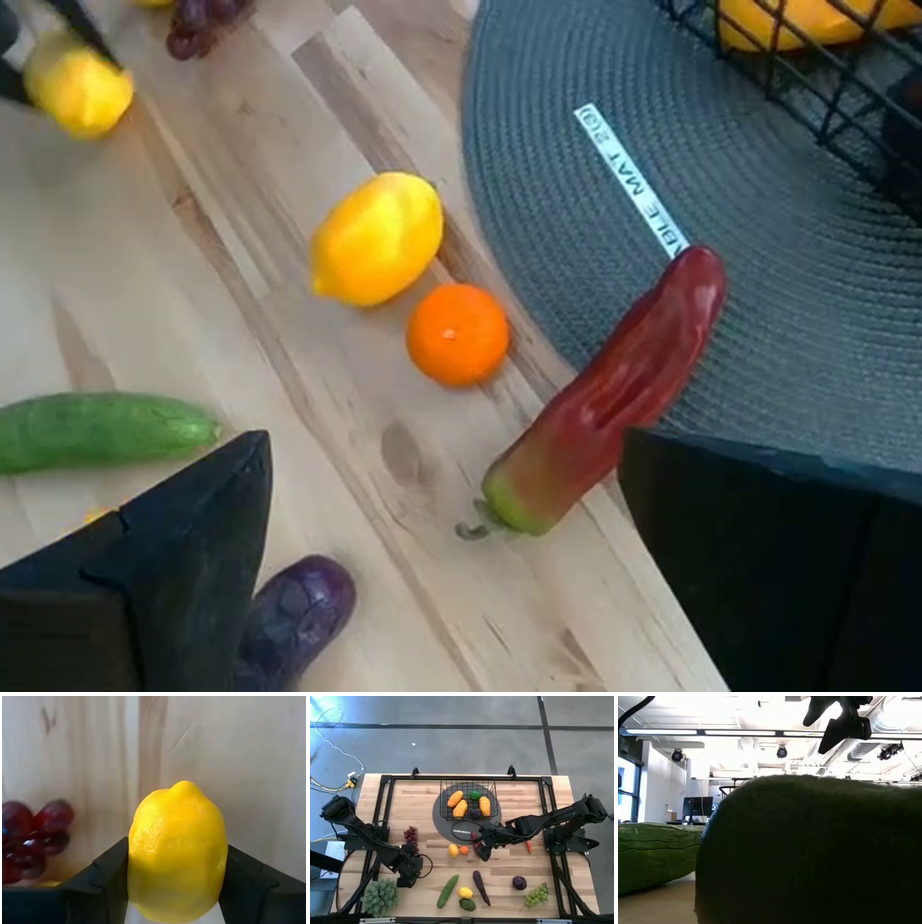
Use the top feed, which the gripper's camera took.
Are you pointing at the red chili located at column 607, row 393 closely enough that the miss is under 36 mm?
Nope
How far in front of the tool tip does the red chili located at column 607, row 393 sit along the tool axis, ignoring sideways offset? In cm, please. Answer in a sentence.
The axial distance from the jaws to the red chili located at column 607, row 393 is 12.0 cm.
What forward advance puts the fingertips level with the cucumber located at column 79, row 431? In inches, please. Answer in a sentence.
To be level with the cucumber located at column 79, row 431, the gripper must still advance 6.7 in.
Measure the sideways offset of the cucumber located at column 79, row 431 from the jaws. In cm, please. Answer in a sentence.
For the fingers to line up with the cucumber located at column 79, row 431, the hand should shift 16.0 cm left.
